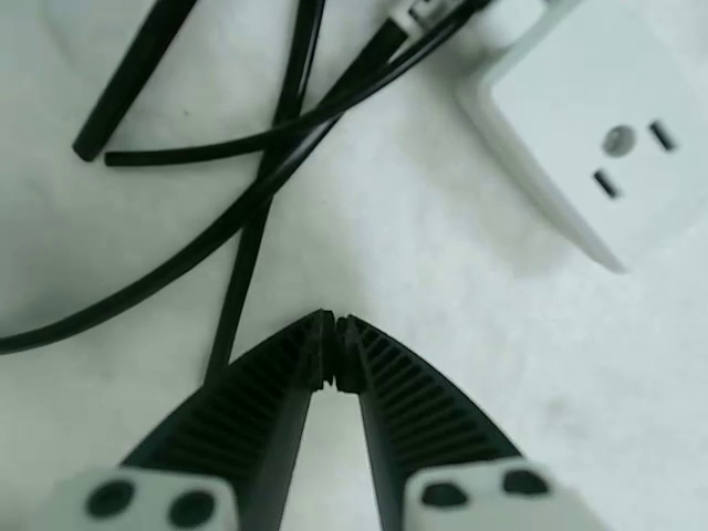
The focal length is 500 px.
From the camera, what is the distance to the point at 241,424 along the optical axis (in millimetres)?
88

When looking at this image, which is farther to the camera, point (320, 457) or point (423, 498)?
point (320, 457)

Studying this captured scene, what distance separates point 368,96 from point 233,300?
0.059 meters

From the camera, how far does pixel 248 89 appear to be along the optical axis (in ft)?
0.374

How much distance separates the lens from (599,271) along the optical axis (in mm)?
129

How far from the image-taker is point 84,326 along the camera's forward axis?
0.421ft

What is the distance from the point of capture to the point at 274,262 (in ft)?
0.420

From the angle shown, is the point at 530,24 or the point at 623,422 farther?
the point at 623,422

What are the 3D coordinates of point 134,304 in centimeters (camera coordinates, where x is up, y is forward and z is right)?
(-1.2, 12.8, -5.4)

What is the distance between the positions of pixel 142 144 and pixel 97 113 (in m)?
0.011

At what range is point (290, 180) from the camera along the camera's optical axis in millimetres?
121

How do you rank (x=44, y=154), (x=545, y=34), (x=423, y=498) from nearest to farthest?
(x=423, y=498) → (x=545, y=34) → (x=44, y=154)

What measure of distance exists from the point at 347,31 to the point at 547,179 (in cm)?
5.3

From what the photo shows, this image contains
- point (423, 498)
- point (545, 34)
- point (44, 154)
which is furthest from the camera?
point (44, 154)

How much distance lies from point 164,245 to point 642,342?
5.03 inches

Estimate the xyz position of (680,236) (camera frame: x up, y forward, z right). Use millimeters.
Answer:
(5, 126, 83)

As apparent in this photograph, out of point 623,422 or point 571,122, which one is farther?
point 623,422

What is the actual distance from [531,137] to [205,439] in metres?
0.079

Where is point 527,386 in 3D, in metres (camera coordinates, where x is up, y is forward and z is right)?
(-0.036, 0.140, 0.050)

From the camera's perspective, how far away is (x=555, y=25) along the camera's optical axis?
3.45 inches

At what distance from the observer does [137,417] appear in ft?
0.470

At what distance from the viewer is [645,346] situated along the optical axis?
0.445ft

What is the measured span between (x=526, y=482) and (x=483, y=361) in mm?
69
